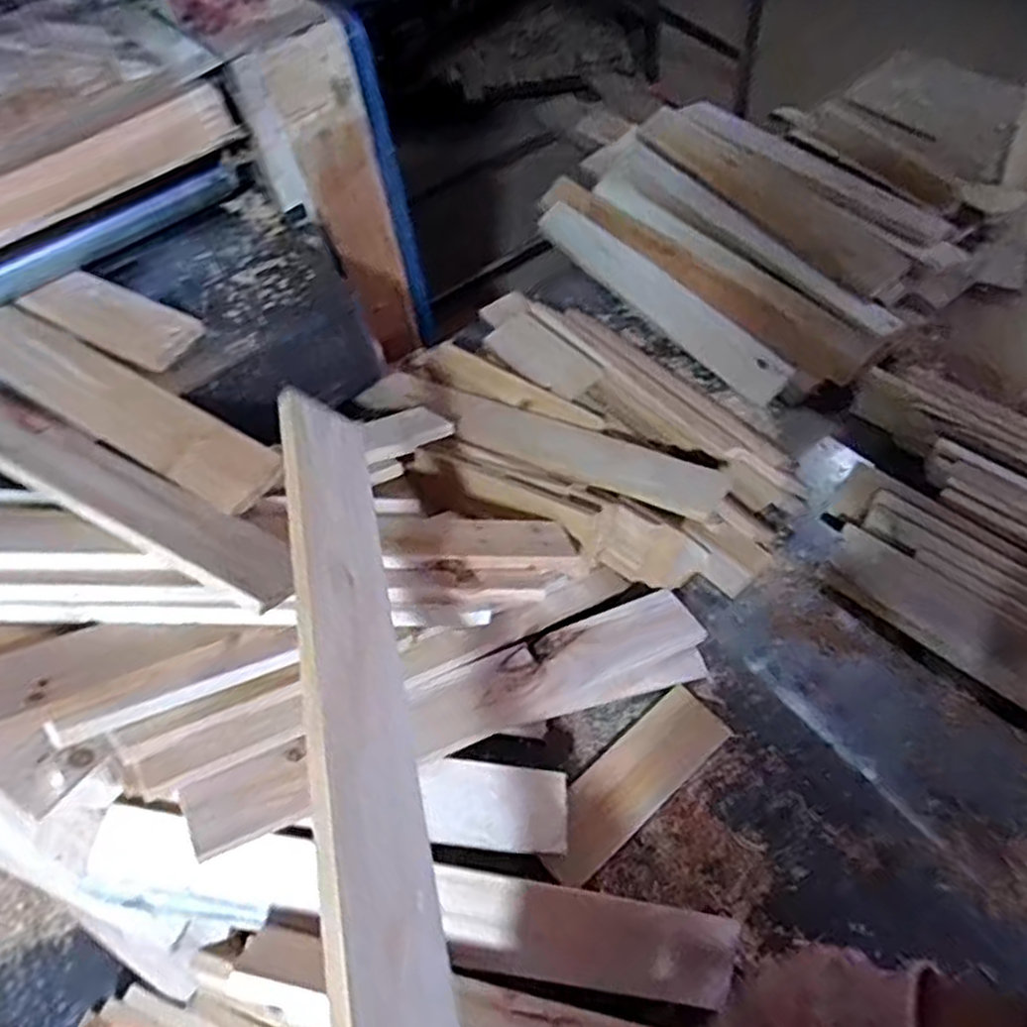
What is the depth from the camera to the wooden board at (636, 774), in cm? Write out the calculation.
Opposite edges: (707, 706), (546, 869)
Actual size across the line of sight ≈ 22.0 cm
Apparent size = √((707 - 546)² + (869 - 706)²) = 229 px
Focal length ≈ 760 px
Depth = focal length · actual size / apparent size = 760 · 22.0 / 229 = 73.0 cm
